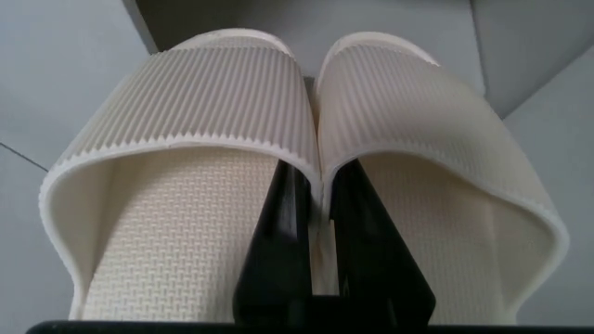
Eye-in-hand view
### Of the spot at pixel x=73, y=216 and the spot at pixel x=481, y=33, which lies nearer to the camera?
The spot at pixel x=73, y=216

### Distance from the spot at pixel x=513, y=78 to the spot at pixel x=73, y=216? (in cm) No need to be exact.
28 centimetres

### Please give distance of the spot at pixel x=481, y=33 from the spot at pixel x=243, y=17. (in cm) No need to be exact.
23 centimetres

### What's the camera depth reading for the spot at pixel x=94, y=20? (in cm) No need to be exact.
18 centimetres

### Estimate the distance between the camera and the spot at pixel x=243, y=17. (in cm) No need to be exact.
31 centimetres

### which one is more distant the spot at pixel x=429, y=36 or the spot at pixel x=51, y=46
The spot at pixel x=429, y=36

### Give the depth of the spot at pixel x=513, y=78 relative to the camera. (in cm) No need to be exact.
22 centimetres

